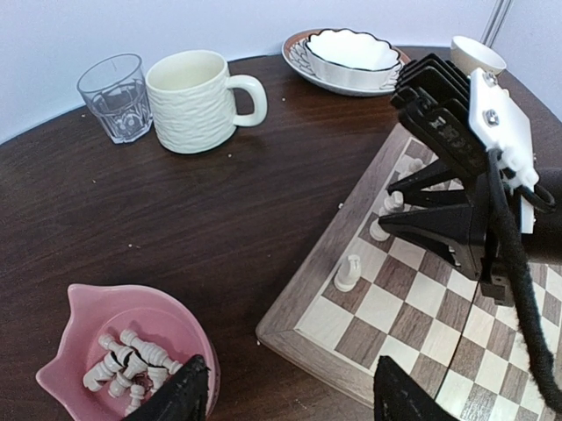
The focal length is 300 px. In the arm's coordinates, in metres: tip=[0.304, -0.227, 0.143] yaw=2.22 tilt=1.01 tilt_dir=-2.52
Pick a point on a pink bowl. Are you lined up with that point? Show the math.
Pink bowl: at (145, 310)
Where the gripper would land, going straight down: (282, 383)
Offset right in the image ≈ -0.114 m
Offset up in the image ≈ 0.047 m
Image right, in the arm's axes = (cos(yaw), sin(yaw)) = (cos(2.22), sin(2.22)) = (-0.605, 0.797)
Image up, in the arm's axes = (-sin(yaw), cos(yaw)) = (-0.797, -0.605)
Move = offset right · image right + offset up · image up = -0.114 · (-0.605, 0.797) + 0.047 · (-0.797, -0.605) = (0.032, -0.119) m
Target = tip + move = (0.304, -0.227) + (0.032, -0.119) = (0.336, -0.346) m
Length of the move = √(0.032² + (-0.119)²) = 0.123 m
Lined up (within 0.02 m)? 0.123 ≥ 0.02, so no
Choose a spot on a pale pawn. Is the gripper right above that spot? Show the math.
Pale pawn: at (104, 370)
Where the gripper would land, going straight down: (282, 383)
Offset right in the image ≈ -0.136 m
Offset up in the image ≈ -0.009 m, after correcting for the viewing angle (in raw pixels, the point is above the landing spot)
Image right, in the arm's axes = (cos(yaw), sin(yaw)) = (cos(2.22), sin(2.22)) = (-0.605, 0.797)
Image up, in the arm's axes = (-sin(yaw), cos(yaw)) = (-0.797, -0.605)
Move = offset right · image right + offset up · image up = -0.136 · (-0.605, 0.797) + (-0.009) · (-0.797, -0.605) = (0.089, -0.103) m
Target = tip + move = (0.304, -0.227) + (0.089, -0.103) = (0.393, -0.330) m
Length of the move = √(0.089² + (-0.103)²) = 0.136 m
Lined up (within 0.02 m)? 0.136 ≥ 0.02, so no
